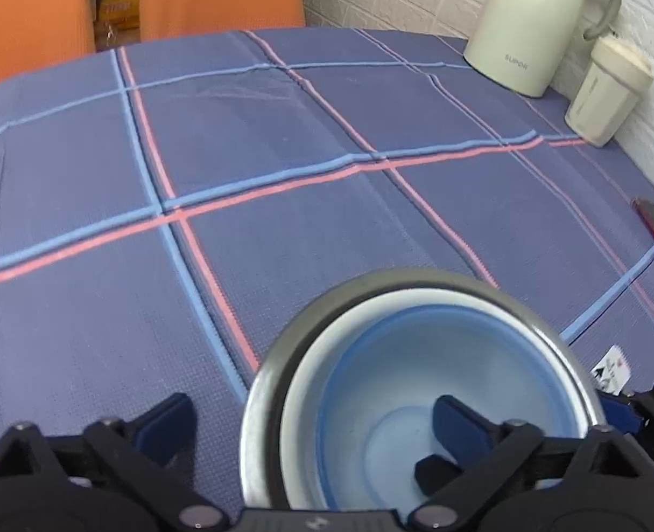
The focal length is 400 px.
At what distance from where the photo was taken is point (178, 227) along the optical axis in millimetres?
203

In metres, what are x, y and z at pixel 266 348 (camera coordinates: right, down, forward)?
(-0.026, 0.036, 0.170)

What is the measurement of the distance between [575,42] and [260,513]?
0.67 meters

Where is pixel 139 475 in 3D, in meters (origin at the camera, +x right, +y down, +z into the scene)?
(-0.037, 0.040, 0.064)

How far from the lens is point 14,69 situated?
520mm

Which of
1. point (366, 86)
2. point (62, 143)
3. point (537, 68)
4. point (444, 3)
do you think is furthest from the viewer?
point (444, 3)

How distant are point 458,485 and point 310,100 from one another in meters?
0.31

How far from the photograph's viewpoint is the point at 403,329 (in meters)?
0.13

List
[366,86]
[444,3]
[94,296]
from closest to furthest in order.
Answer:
[94,296], [366,86], [444,3]

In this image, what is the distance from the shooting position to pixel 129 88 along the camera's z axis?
0.29 meters

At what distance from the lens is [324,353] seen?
0.12m

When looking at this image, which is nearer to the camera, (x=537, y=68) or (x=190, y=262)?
(x=190, y=262)

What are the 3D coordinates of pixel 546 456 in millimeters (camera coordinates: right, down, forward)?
(53, 44, 78)

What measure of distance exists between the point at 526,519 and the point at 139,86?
367mm

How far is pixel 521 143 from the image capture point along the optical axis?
1.168 feet

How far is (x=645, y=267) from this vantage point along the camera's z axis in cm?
28.3

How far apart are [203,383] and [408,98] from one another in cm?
31.9

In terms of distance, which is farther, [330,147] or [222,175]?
[330,147]

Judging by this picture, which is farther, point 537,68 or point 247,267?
point 537,68

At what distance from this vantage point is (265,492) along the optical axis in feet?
0.30

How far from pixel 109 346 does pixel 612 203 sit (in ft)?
1.47

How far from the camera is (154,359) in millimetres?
156

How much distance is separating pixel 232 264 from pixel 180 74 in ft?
0.73
